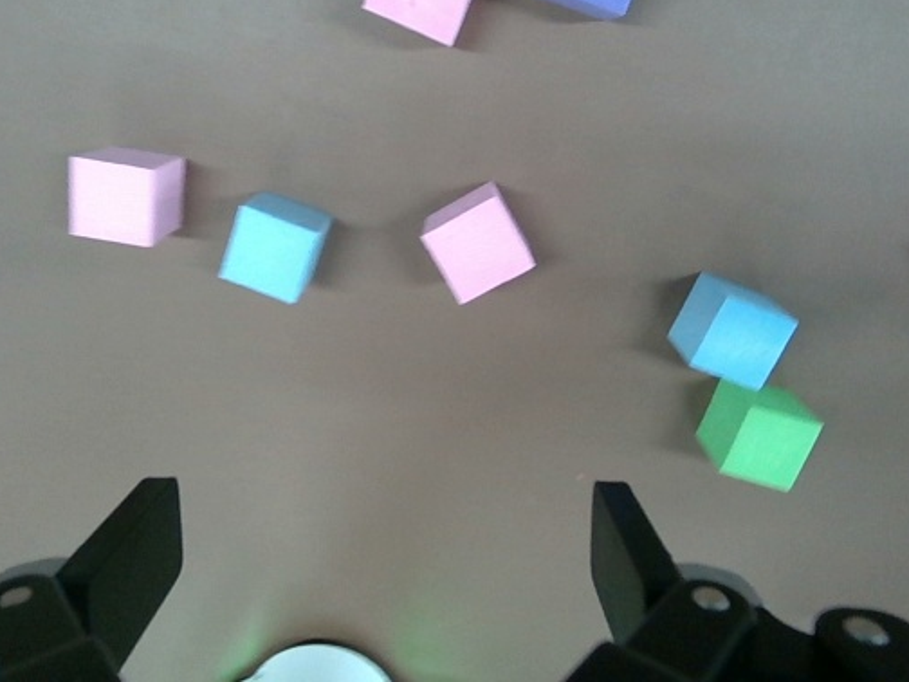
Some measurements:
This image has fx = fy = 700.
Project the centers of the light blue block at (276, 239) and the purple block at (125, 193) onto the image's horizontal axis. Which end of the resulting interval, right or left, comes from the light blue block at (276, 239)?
Right

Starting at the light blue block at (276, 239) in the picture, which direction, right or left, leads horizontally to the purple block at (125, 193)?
Left

